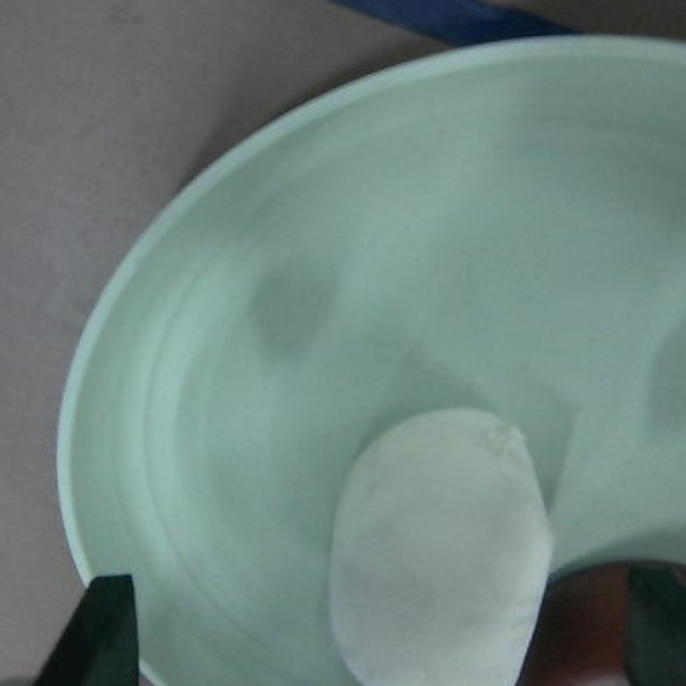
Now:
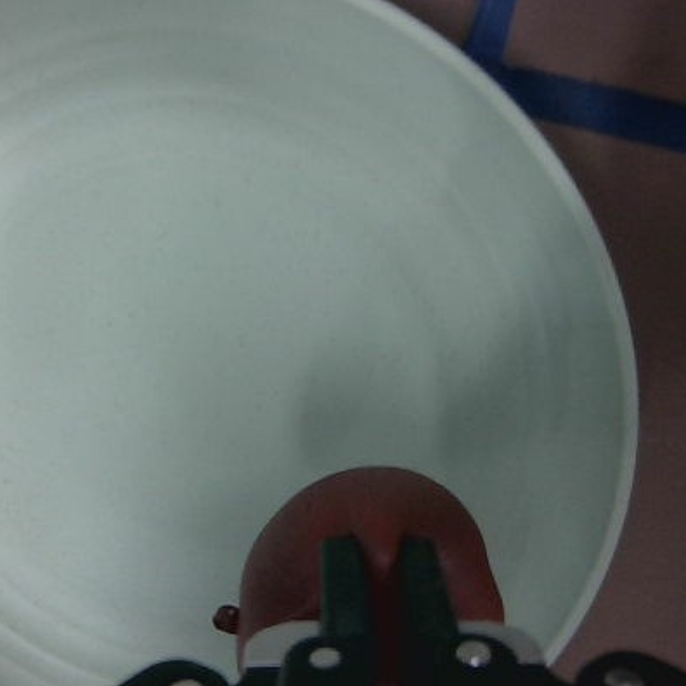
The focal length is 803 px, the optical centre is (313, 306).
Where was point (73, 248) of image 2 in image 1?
[424, 301]
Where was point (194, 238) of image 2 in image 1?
[558, 305]
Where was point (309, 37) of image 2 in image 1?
out of view
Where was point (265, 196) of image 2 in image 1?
[648, 273]
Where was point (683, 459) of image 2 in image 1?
out of view
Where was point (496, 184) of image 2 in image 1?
out of view
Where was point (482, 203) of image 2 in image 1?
out of view
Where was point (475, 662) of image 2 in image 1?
on the gripper
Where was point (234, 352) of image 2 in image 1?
[567, 413]
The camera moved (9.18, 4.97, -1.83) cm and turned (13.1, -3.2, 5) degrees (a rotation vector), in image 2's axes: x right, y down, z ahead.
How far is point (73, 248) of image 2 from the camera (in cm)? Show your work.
Same point in image 1: (424, 301)
Lens distortion: small
Corrected for the turn = (424, 301) rotated by (-13.1, 3.2, -5) degrees = (481, 476)
Parallax in x = 481 - 73 = 408 px
Pixels from centre = 481 - 313 = 168 px
Depth = (focal length * move right - pixels from centre * move ahead) / parallax = (803 * 9.18 - 168 * (-1.83)) / 408 = (7371.54 - (-307.44)) / 408 = 7678.98 / 408 = 18.8 cm
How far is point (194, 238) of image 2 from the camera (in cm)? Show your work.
Same point in image 1: (558, 305)
Lens distortion: small
Corrected for the turn = (558, 305) rotated by (-13.1, 3.2, -5) degrees = (622, 469)
Parallax in x = 622 - 194 = 428 px
Pixels from centre = 622 - 313 = 309 px
Depth = (focal length * move right - pixels from centre * move ahead) / parallax = (803 * 9.18 - 309 * (-1.83)) / 428 = (7371.54 - (-565.47)) / 428 = 7937.01 / 428 = 18.5 cm
